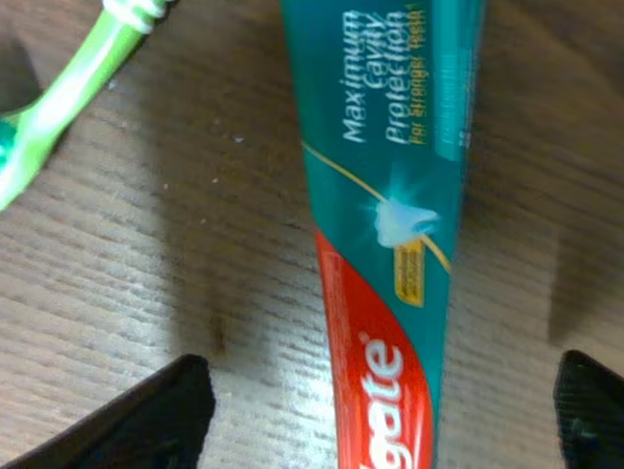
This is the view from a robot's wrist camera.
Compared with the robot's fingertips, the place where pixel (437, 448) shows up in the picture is lower.
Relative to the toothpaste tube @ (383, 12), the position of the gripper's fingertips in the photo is lower.
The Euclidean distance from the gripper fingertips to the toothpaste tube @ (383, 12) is 0.069 m.
